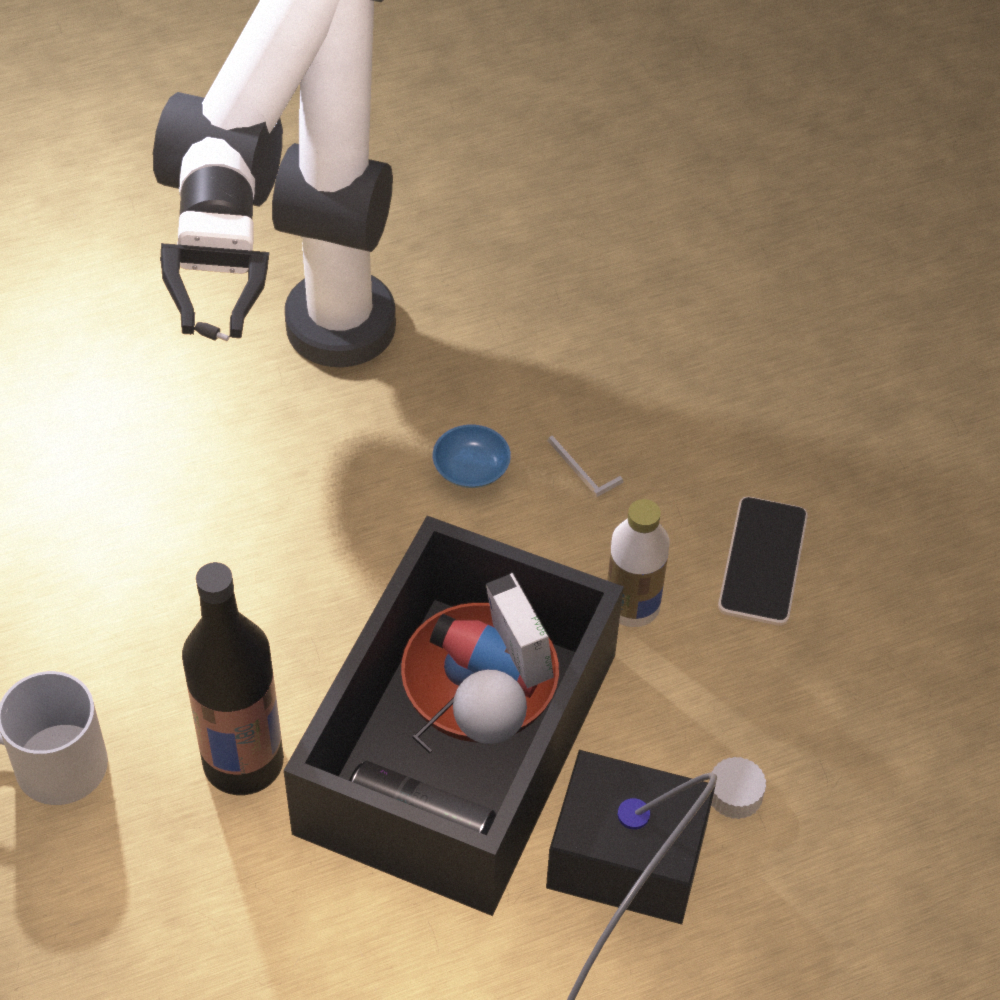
<question>From the camera, how far is the bottle @ column 639, row 563? Roughly is fine. Tell me briefly.</question>
<answer>Roughly 1.9 m.</answer>
<question>quick q: the bowl @ column 471, row 456 under 1 m from the cam? Reply YES or NO.</question>
<answer>NO</answer>
<question>Camera-to-hex key @ column 581, row 472 range? Roughly is fine. Answer in a sentence.</question>
<answer>The hex key @ column 581, row 472 sits about 2.1 m away.</answer>
